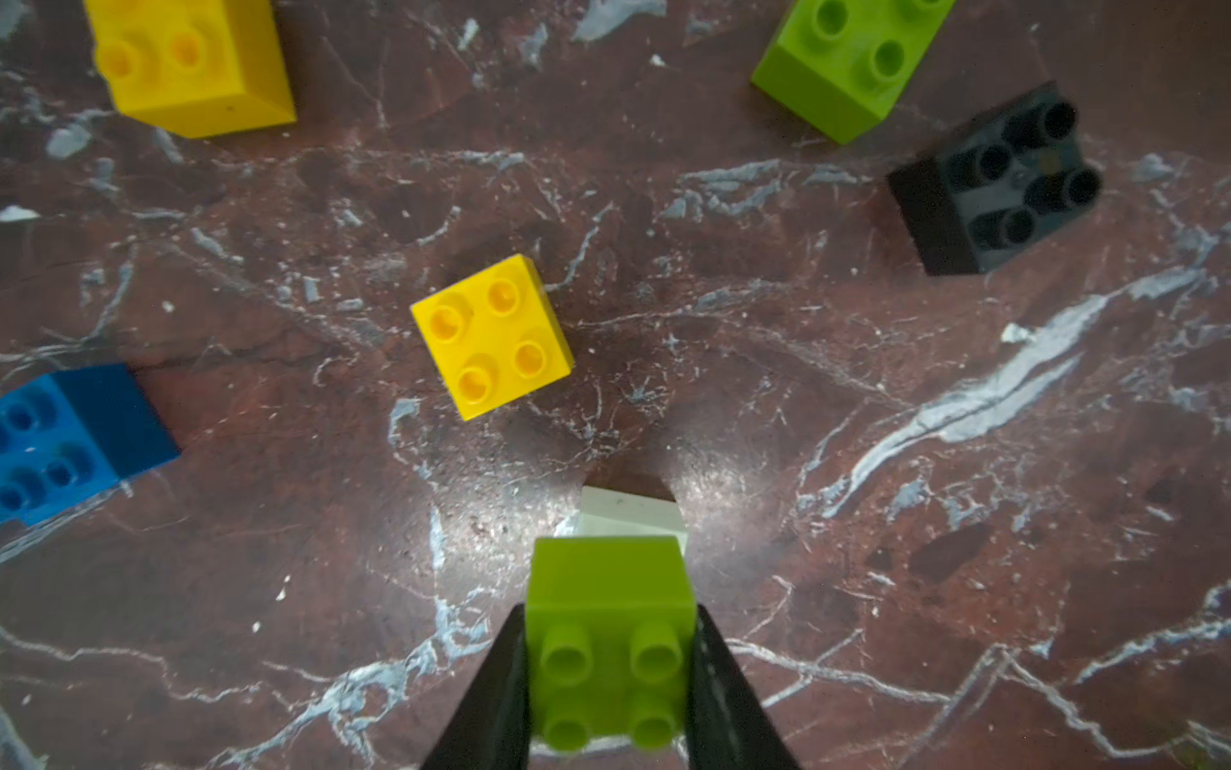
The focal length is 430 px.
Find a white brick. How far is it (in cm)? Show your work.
Position in the image: (632, 513)
Edges: (580, 510), (685, 527)
Size in pixels = √((685 - 580)² + (527 - 510)²) = 106 px
True size ≈ 3.3 cm
Depth = focal length · true size / size in pixels = 430 · 3.3 / 106 = 13.4 cm
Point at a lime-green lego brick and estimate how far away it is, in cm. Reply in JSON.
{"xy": [610, 640], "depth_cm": 8.0}
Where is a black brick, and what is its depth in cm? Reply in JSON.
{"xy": [992, 181], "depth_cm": 10.5}
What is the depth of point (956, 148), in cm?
10.8
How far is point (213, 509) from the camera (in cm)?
14.3
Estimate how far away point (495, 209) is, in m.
0.126
